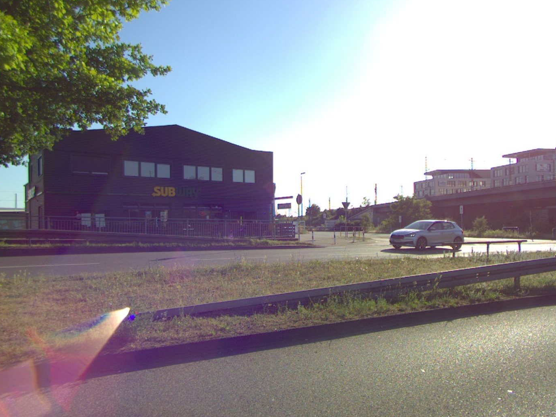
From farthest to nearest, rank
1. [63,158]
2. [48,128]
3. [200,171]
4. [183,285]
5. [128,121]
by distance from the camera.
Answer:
[200,171], [63,158], [183,285], [128,121], [48,128]

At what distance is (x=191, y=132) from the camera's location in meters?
30.5

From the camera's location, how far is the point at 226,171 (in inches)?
1270

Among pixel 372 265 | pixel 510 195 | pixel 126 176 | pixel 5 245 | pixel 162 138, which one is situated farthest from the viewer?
pixel 510 195

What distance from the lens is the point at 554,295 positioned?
8.02 metres

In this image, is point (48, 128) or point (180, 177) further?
point (180, 177)

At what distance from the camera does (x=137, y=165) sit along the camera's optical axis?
91.6 feet

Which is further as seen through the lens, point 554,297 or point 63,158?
point 63,158

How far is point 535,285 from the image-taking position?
8.28 m

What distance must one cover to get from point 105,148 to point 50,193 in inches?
179

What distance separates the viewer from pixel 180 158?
98.0 feet

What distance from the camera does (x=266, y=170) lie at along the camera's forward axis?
34.9 metres

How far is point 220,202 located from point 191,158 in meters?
4.17

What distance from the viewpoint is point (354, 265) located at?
1064 centimetres

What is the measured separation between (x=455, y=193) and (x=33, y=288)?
79832mm

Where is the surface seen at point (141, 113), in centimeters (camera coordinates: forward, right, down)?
(672, -233, -156)

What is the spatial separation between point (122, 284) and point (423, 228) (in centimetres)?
1654

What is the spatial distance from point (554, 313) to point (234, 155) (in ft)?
91.8

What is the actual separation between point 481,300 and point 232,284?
436 cm

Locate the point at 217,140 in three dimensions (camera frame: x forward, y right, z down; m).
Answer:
(31.75, -4.90, -5.20)

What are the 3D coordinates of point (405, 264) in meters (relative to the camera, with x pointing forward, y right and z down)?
(11.04, 3.44, 1.46)

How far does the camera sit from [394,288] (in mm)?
6996

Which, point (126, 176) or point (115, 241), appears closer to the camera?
point (115, 241)
